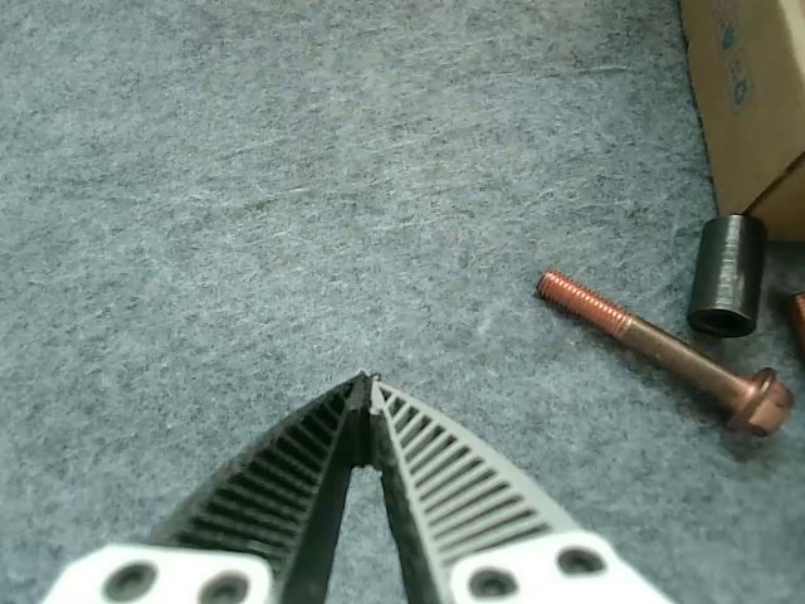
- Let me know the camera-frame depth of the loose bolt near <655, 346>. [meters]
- 0.164 meters or so.
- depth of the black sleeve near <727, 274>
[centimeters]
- 16.7 centimeters from the camera.
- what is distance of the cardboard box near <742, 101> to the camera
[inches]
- The depth is 7.0 inches.
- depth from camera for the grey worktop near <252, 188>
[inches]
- Its depth is about 8.1 inches.
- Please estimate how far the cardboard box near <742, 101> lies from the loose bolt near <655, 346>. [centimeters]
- It comes to 8.3 centimeters.
